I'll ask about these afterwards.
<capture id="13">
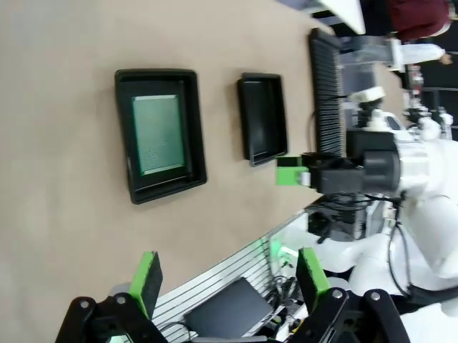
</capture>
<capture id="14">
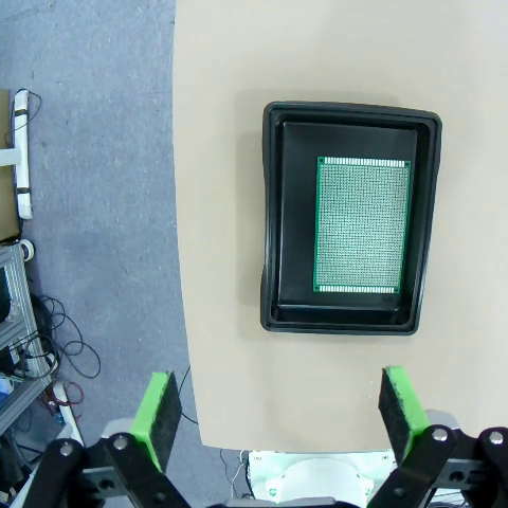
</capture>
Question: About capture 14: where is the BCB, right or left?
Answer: right

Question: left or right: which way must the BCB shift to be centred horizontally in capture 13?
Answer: right

